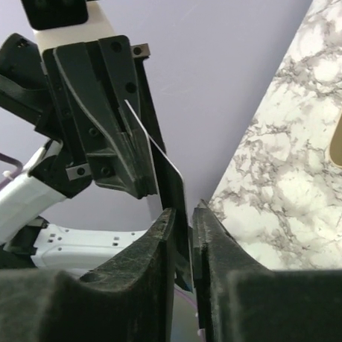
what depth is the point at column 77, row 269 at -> It's 52.6cm away.
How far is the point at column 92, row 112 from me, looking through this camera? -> The depth is 21.4cm.
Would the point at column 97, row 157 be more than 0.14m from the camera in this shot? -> Yes.
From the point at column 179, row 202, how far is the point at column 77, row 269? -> Roughly 42.5cm.
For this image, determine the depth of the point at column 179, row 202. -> About 15.5cm.
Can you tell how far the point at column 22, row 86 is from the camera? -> Depth: 29.7cm.
